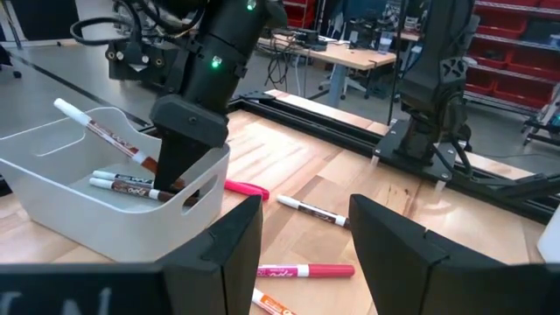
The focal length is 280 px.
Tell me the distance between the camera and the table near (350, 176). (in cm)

44.7 cm

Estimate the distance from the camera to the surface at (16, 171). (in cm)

24.1 cm

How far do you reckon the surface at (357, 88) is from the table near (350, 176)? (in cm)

305.1 cm

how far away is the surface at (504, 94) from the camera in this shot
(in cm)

354.6 cm

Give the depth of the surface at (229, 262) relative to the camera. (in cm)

6.4 cm

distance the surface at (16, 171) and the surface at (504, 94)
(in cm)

456.9 cm

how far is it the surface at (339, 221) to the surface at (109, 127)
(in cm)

31.5 cm

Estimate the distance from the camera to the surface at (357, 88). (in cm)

327.5 cm

